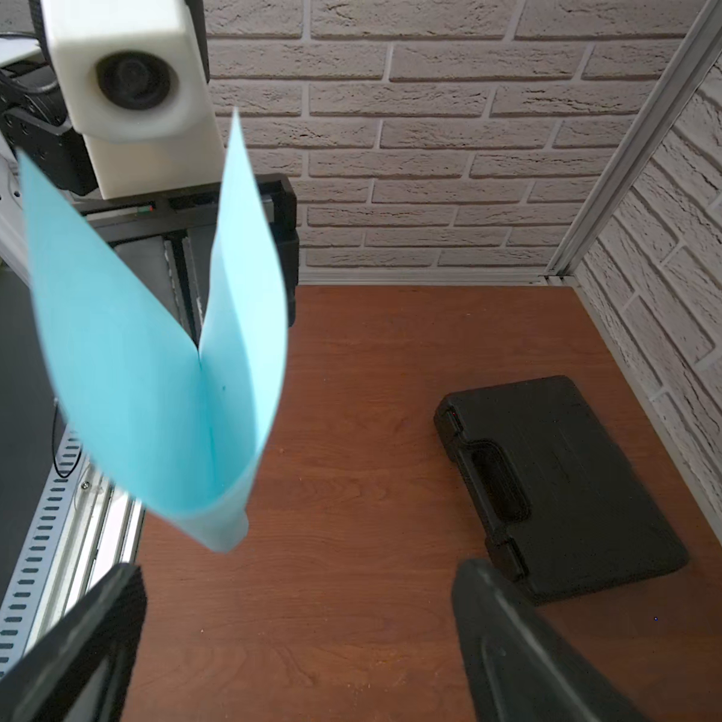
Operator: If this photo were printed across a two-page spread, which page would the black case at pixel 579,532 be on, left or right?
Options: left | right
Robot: right
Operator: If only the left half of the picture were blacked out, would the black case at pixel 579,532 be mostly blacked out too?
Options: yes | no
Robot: no
